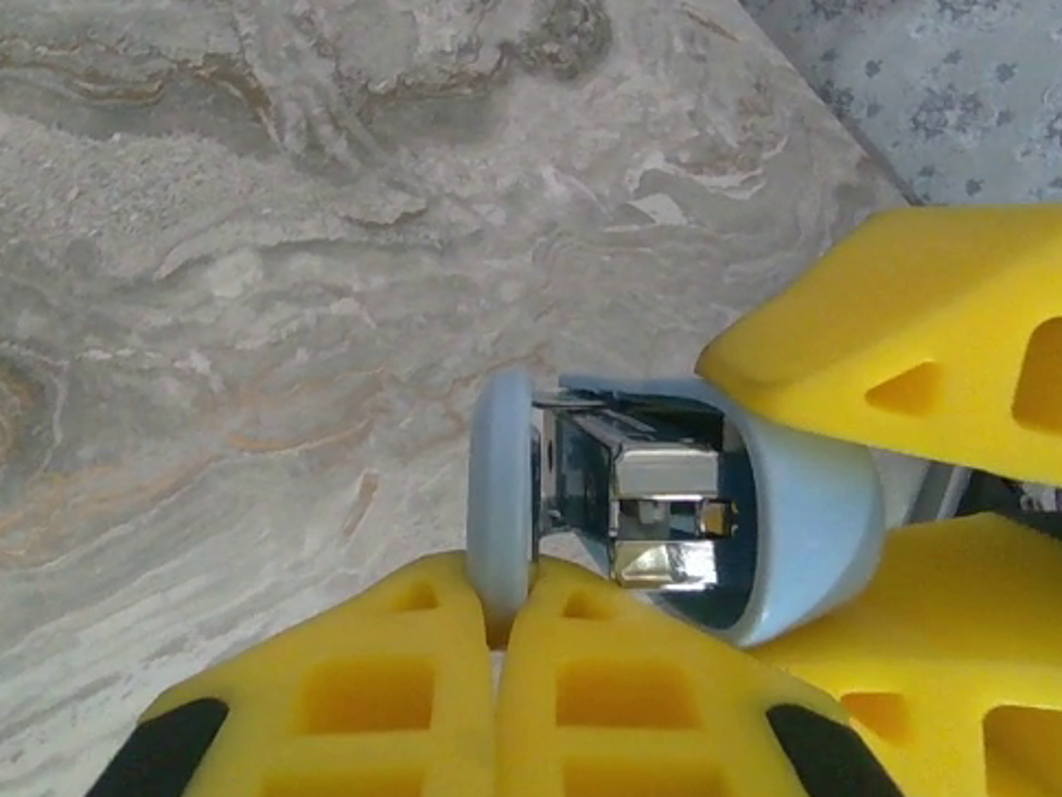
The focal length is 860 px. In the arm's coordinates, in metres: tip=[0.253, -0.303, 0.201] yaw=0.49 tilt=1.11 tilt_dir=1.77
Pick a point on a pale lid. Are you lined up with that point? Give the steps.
Pale lid: at (500, 500)
Where the gripper would land if it went straight down: (153, 753)
Error right in the image ~ -0.009 m (measured parallel to the ground, though from here the point appears right of the landing spot)
Error up in the image ~ 0.006 m
Image right, in the arm's axes = (cos(yaw), sin(yaw)) = (cos(0.49), sin(0.49)) = (0.882, 0.471)
Image up, in the arm's axes = (-sin(yaw), cos(yaw)) = (-0.471, 0.882)
Move = error right * image right + error up * image up = -0.009 * (0.882, 0.471) + 0.006 * (-0.471, 0.882) = (-0.011, 0.001) m
Goal = tip + move = (0.253, -0.303) + (-0.011, 0.001) = (0.242, -0.302) m
Distance to move = sqrt((-0.011)**2 + 0.001**2) = 0.011 m
Lined up (within 0.02 m)? 0.011 < 0.02, so yes
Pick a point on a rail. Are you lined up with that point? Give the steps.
Rail: at (649, 500)
Where the gripper would land if it went straight down: (153, 753)
Error right in the image ~ 0.006 m
Error up in the image ~ 0.008 m
Image right, in the arm's axes = (cos(yaw), sin(yaw)) = (cos(0.49), sin(0.49)) = (0.882, 0.471)
Image up, in the arm's axes = (-sin(yaw), cos(yaw)) = (-0.471, 0.882)
Move = error right * image right + error up * image up = 0.006 * (0.882, 0.471) + 0.008 * (-0.471, 0.882) = (0.002, 0.010) m
Goal = tip + move = (0.253, -0.303) + (0.002, 0.010) = (0.255, -0.293) m
Distance to move = sqrt(0.002**2 + 0.010**2) = 0.010 m
Lined up (within 0.02 m)? 0.010 < 0.02, so yes
